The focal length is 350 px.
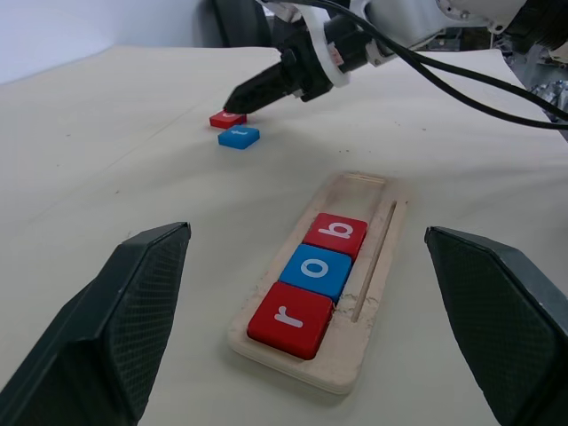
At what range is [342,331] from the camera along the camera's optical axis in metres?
0.15

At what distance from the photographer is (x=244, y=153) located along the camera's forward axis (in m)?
0.31

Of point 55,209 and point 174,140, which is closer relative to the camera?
point 55,209

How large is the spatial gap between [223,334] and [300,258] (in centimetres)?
5.2

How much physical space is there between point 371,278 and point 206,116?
297 millimetres

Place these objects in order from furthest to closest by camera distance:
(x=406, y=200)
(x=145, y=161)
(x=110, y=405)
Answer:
(x=145, y=161) > (x=406, y=200) > (x=110, y=405)

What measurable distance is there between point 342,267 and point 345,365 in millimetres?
50

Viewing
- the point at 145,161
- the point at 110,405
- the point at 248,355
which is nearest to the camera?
the point at 110,405

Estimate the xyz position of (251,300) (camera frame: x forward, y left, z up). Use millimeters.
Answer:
(163, 15, -40)

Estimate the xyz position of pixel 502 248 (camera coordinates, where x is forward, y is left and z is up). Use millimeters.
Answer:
(75, -47, -7)

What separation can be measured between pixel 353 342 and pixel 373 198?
0.11 m

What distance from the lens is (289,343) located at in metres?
0.14

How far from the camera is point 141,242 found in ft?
0.26

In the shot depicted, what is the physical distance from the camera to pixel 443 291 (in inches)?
3.75

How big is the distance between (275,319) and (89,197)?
19.4 cm

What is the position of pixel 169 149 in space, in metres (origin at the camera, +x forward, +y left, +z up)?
(0.331, 0.107, 0.061)

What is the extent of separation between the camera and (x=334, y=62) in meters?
0.27

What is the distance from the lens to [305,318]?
0.15m

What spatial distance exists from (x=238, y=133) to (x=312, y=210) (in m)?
0.14

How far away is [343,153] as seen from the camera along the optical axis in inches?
11.52

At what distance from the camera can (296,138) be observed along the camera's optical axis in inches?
12.89

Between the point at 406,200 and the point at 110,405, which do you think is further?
the point at 406,200

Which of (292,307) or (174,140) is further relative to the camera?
(174,140)
